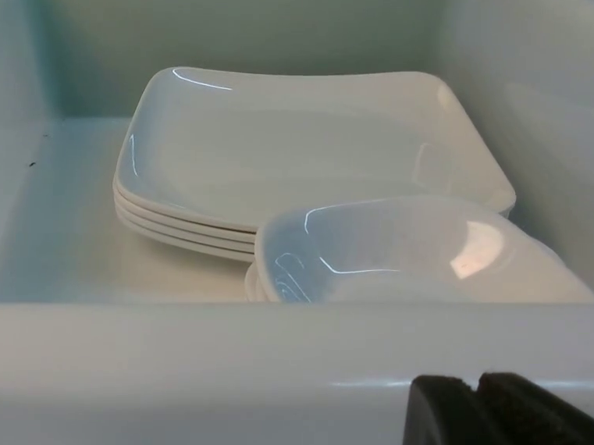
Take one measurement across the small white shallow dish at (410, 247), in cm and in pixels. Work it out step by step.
Physical size ≈ 12.3 cm
Edge pixels: (256, 248), (549, 249)
Size in pixels = √((549 − 256)² + (249 − 248)²) = 293 px
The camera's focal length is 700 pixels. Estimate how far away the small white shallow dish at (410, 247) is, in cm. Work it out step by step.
Distance from the camera = focal length × physical size ÷ size in pixels = 700 × 12.3 ÷ 293 = 29.4 cm
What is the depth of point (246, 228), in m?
0.38
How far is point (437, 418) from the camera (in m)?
0.10
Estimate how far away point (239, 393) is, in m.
0.14
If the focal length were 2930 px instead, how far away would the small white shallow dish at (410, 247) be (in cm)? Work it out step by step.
Distance from the camera = focal length × physical size ÷ size in pixels = 2930 × 12.3 ÷ 293 = 123.0 cm
